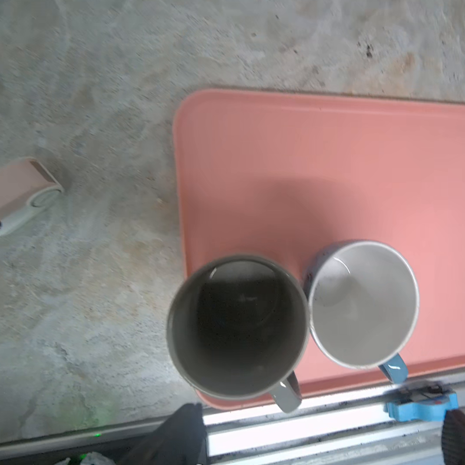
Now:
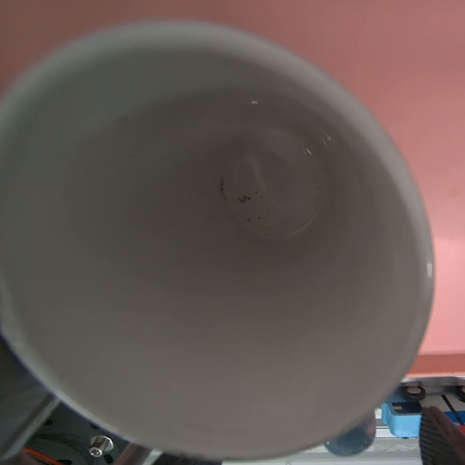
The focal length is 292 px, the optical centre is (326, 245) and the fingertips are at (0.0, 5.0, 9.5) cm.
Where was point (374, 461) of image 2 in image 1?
[387, 460]
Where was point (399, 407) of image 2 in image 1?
[399, 402]
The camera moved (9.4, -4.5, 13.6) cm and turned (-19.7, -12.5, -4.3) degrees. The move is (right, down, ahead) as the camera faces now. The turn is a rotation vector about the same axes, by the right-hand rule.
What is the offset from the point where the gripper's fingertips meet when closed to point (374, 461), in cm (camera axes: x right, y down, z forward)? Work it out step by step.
Same point in image 1: (387, 460)
Lens distortion: small
Without the rotation = (387, 460) rotated by (19.7, 12.5, 4.3) degrees = (430, 345)
Disparity in y = 345 - 461 = -116 px
Pixels from centre = 345 - 245 = 100 px
Depth = (focal length · move down - pixels from centre · move ahead) / disparity = (292 · (-4.5) - 100 · 13.6) / (-116) = (-1314 - 1360) / (-116) = -2674 / (-116) = 23.1 cm
Right of the camera ≈ 3.8 cm
Down from the camera ≈ 16.1 cm
From the fingertips = (right, down, depth) - fingertips = (3.8, 16.1, 23.1) - (0.0, 5.0, 9.5) = (3.8, 11.1, 13.6) cm
Would closing now pinch that exact spot? no
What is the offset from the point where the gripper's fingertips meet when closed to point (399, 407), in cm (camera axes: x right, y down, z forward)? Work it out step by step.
Same point in image 1: (399, 402)
Lens distortion: small
Without the rotation = (399, 402) rotated by (19.7, 12.5, 4.3) degrees = (451, 302)
Disparity in y = 302 - 407 = -105 px
Pixels from centre = 302 - 245 = 57 px
Depth = (focal length · move down - pixels from centre · move ahead) / disparity = (292 · (-4.5) - 57 · 13.6) / (-105) = (-1314 - 775.2) / (-105) = -2089.2 / (-105) = 19.9 cm
Right of the camera ≈ 5.0 cm
Down from the camera ≈ 10.4 cm
From the fingertips = (right, down, depth) - fingertips = (5.0, 10.4, 19.9) - (0.0, 5.0, 9.5) = (5.0, 5.4, 10.4) cm
Would closing now pinch that exact spot? no
